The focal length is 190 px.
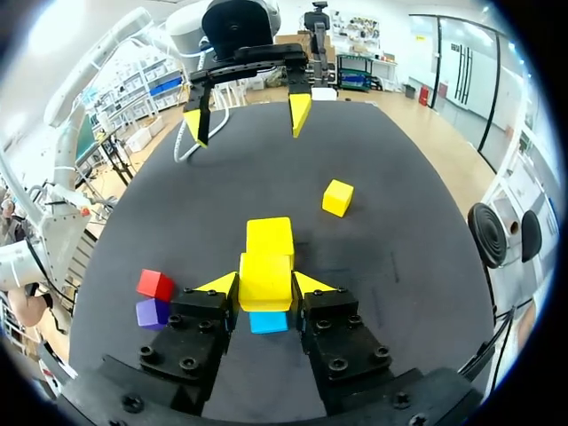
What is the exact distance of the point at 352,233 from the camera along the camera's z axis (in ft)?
0.702

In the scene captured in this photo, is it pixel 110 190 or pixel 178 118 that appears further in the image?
pixel 178 118

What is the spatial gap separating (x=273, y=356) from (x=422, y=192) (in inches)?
12.55

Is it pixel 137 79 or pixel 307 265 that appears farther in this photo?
pixel 137 79

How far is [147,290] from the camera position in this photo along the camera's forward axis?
15.8 cm

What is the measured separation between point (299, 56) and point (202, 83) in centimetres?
10.9

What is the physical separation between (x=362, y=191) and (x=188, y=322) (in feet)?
0.880

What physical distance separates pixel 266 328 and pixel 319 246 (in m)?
0.113

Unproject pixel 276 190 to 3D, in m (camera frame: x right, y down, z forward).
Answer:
(0.007, -0.023, 0.277)

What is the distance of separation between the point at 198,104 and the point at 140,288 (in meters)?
0.211

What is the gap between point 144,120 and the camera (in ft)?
11.107

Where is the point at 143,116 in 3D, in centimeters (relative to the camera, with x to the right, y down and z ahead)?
(-329.8, -230.6, 359.5)

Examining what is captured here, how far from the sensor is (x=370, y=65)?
2752 mm

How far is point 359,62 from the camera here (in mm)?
2776

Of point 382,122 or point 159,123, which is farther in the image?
point 159,123

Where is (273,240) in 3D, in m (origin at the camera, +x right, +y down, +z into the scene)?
(0.001, 0.023, 0.122)

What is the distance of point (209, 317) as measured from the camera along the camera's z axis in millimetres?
65

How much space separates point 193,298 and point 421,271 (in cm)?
23.7

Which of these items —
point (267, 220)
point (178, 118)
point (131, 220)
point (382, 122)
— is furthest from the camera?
point (178, 118)

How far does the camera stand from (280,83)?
11.044ft

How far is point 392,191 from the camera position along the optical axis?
0.815 feet

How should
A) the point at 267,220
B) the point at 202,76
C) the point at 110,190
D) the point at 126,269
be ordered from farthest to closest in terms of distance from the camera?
the point at 110,190
the point at 126,269
the point at 202,76
the point at 267,220

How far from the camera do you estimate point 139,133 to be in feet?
7.380
